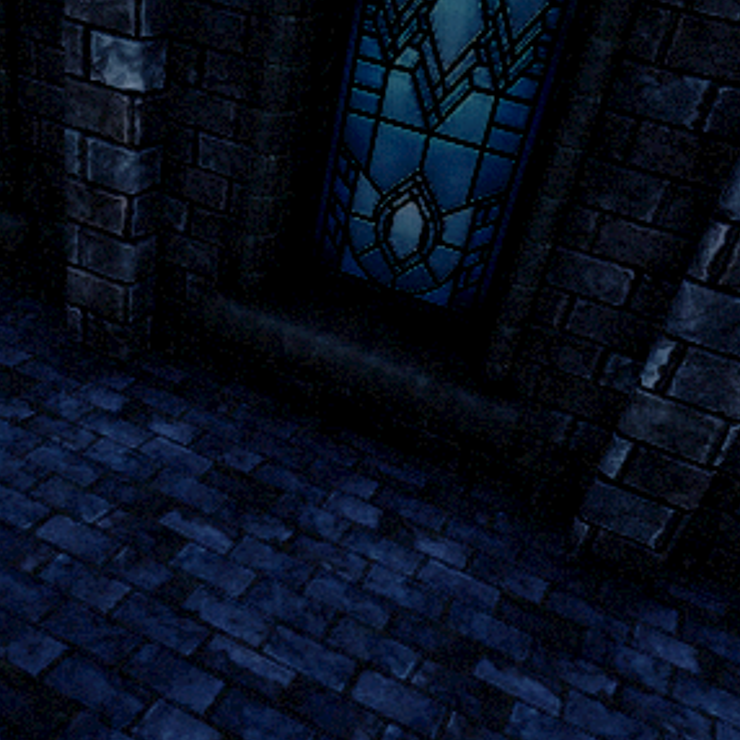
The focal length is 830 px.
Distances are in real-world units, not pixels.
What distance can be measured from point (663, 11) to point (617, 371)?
144 cm

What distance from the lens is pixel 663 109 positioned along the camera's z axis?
3.40m

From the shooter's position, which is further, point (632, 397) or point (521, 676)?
point (632, 397)

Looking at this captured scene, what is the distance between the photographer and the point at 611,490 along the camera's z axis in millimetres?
3781

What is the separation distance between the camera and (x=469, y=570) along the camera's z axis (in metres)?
3.75

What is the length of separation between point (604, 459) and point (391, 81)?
6.51 feet

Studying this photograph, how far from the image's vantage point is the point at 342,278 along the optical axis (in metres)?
4.48

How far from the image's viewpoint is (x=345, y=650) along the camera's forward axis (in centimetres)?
318

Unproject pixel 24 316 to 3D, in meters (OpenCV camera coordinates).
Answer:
(-2.09, -0.31, 4.89)

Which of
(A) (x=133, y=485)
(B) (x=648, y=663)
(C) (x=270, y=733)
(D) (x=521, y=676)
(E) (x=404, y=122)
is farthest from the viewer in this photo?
(E) (x=404, y=122)

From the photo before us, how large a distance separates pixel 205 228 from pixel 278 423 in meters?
1.10

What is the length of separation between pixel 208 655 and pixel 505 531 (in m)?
1.67

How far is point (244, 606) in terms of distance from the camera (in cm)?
326

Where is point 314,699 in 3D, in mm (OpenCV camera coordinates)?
(-208, 1222, 2941)

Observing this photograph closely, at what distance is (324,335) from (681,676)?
2.25 m

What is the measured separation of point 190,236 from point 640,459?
2.54 meters

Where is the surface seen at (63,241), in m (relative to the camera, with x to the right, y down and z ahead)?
(-1.81, -0.74, 4.83)

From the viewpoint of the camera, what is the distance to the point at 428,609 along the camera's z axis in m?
3.47

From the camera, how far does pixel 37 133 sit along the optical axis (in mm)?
4600

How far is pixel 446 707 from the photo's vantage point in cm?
304

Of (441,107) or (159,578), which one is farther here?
(441,107)

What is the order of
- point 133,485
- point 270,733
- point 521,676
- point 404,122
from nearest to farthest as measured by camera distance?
point 270,733
point 521,676
point 133,485
point 404,122

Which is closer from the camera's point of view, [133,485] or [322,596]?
[322,596]
